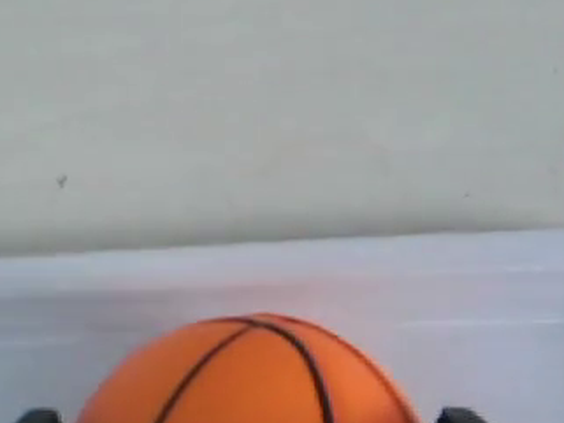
Is pixel (14, 329) less than 15 inches away from where the picture was taken? Return a boolean. Answer: True
What depth would a depth sensor at the camera report for pixel (336, 55)? Tell me briefly. Answer: Maybe 6.2 inches.
Can you measure pixel (134, 7) to pixel (429, 74)? Tell me briefly. Answer: Looks like 2.2 inches.
